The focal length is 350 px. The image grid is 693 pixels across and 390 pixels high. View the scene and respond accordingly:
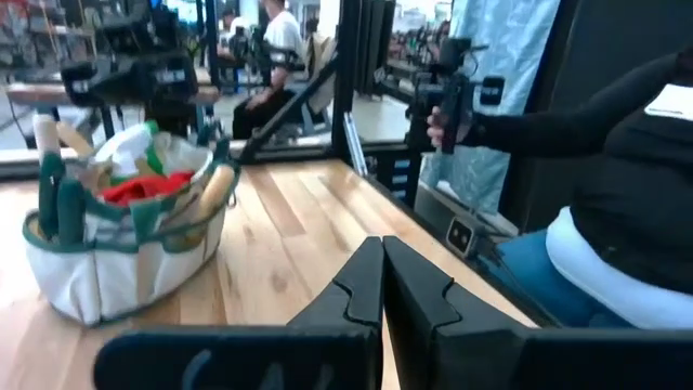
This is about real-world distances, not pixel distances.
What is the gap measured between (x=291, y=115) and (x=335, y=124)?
0.356ft

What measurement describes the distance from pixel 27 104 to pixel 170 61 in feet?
4.955

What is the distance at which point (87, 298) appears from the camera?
32.2 centimetres

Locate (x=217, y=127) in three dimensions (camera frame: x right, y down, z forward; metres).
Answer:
(-0.159, -0.086, 0.421)

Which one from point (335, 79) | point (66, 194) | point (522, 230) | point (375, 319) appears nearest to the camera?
point (375, 319)

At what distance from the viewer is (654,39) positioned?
1.726 meters

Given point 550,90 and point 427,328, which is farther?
point 550,90

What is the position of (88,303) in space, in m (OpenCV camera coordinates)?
(-0.244, 0.099, 0.325)

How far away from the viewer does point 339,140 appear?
853 millimetres

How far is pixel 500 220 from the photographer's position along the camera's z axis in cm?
280.8

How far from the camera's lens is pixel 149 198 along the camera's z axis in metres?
0.304

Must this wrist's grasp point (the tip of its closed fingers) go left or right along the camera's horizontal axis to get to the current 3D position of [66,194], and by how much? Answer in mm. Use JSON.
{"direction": "left", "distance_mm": 229}

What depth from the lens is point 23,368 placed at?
0.979ft

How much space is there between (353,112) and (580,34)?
6.280 ft

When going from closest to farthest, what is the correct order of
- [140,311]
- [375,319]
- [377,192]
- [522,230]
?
[375,319]
[140,311]
[377,192]
[522,230]

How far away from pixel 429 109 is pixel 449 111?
0.341ft

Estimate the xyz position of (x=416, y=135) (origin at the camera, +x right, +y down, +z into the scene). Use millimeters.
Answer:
(185, -171, 962)

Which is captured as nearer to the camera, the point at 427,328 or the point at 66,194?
the point at 427,328

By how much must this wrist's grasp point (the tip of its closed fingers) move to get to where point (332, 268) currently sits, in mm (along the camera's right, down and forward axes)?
(-31, 73, 352)

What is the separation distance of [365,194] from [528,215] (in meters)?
2.353

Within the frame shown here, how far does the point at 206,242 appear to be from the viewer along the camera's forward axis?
0.391 meters

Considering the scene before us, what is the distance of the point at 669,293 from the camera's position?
57.2cm

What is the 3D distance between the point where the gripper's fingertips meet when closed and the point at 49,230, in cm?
33.1

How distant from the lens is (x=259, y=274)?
0.438 metres

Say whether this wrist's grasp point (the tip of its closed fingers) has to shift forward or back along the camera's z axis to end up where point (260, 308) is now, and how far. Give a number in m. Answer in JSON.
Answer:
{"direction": "forward", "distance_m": 0.276}

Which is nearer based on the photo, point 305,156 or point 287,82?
point 305,156

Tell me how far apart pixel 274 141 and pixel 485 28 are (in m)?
1.922
